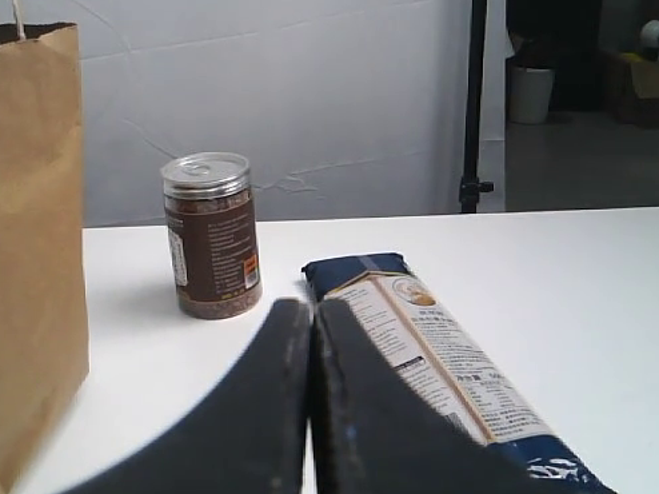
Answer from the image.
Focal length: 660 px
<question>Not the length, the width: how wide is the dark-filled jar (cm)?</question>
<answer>Approximately 7.0 centimeters</answer>
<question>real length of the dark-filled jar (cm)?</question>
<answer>Approximately 14.0 centimeters</answer>
